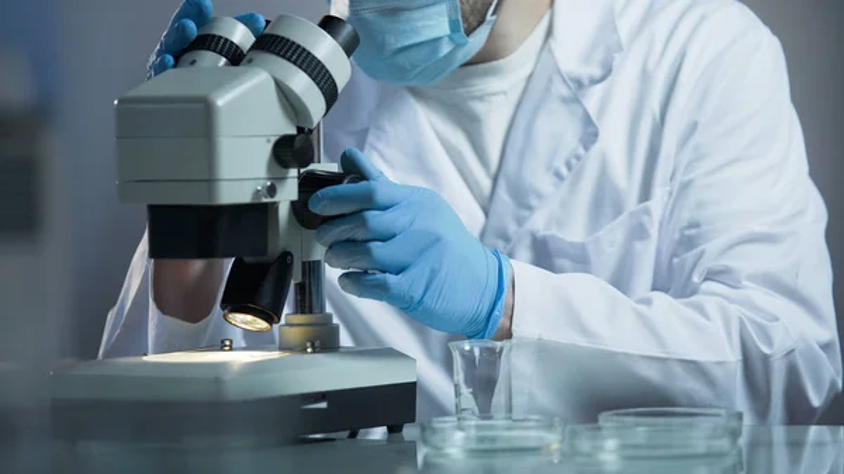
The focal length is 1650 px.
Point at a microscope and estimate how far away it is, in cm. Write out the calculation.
Location: (255, 218)
Endpoints: (242, 28), (242, 429)
Size in the image = 429 − 28 = 401 px
True size ≈ 30.2 cm
Depth = focal length × true size / size in the image = 1650 × 30.2 / 401 = 124.3 cm
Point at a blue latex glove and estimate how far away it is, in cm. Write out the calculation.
Location: (411, 252)
Endpoints: (322, 190), (501, 317)
Size in the image = √((501 − 322)² + (317 − 190)²) = 219 px
True size ≈ 20.1 cm
Depth = focal length × true size / size in the image = 1650 × 20.1 / 219 = 151.4 cm
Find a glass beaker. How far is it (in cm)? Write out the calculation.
Location: (481, 379)
Endpoints: (477, 341), (487, 417)
Size in the image = √((487 − 477)² + (417 − 341)²) = 77 px
True size ≈ 6.0 cm
Depth = focal length × true size / size in the image = 1650 × 6.0 / 77 = 128.6 cm
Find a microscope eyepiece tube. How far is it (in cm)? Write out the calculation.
Location: (305, 63)
Endpoints: (277, 17), (331, 107)
Size in the image = √((331 − 277)² + (107 − 17)²) = 105 px
True size ≈ 8.1 cm
Depth = focal length × true size / size in the image = 1650 × 8.1 / 105 = 127.3 cm
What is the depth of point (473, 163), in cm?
203.0
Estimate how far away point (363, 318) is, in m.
1.974
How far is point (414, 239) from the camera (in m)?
1.512
